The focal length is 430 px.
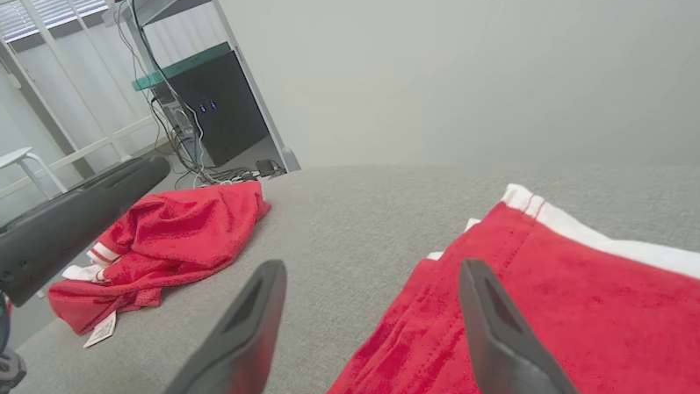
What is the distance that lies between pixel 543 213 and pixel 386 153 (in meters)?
0.766

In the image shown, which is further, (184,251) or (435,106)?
(435,106)

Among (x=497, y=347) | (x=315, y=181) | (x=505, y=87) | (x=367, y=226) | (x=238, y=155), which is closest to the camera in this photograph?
(x=497, y=347)

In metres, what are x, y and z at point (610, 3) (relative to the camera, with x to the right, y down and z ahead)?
(0.316, -0.234, 0.528)

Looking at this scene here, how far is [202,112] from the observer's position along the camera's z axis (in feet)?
7.377

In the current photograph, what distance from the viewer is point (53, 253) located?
19.0 cm

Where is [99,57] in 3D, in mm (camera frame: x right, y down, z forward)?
(-1632, -905, 2929)

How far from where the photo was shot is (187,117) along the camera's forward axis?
2198 millimetres

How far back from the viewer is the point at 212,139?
2.298 meters

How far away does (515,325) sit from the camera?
0.268 feet

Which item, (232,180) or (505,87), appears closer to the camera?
(505,87)

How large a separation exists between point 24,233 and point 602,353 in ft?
0.737

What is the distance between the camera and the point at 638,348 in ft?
0.404

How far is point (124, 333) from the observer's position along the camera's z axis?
342 millimetres

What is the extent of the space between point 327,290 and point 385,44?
608 millimetres

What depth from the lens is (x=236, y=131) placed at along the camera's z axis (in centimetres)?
241.2

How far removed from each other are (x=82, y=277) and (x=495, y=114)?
61.3cm

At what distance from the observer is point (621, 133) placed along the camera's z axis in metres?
0.593

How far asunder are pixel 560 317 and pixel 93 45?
340.5 centimetres

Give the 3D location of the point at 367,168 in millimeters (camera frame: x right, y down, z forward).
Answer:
(20, -33, 510)

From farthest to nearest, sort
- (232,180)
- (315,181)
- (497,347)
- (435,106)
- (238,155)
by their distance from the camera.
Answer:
(238,155) > (232,180) > (435,106) > (315,181) > (497,347)

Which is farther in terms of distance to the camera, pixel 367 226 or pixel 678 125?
pixel 678 125

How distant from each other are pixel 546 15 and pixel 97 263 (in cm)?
60.6
